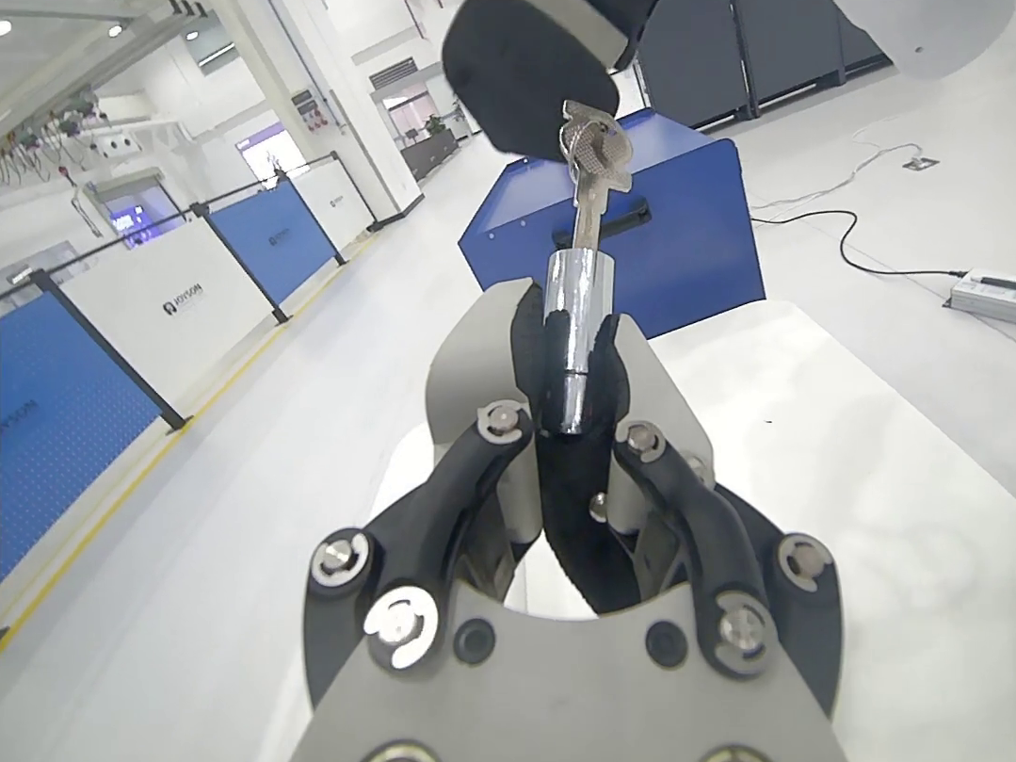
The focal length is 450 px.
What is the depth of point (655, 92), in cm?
377.7
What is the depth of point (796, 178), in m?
2.53
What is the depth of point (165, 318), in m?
2.99
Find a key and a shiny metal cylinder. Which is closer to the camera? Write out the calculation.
Key: pixel (598, 153), depth ≈ 14.6 cm
Shiny metal cylinder: pixel (577, 274), depth ≈ 12.4 cm
Depths: 12.4 < 14.6
Closer: shiny metal cylinder
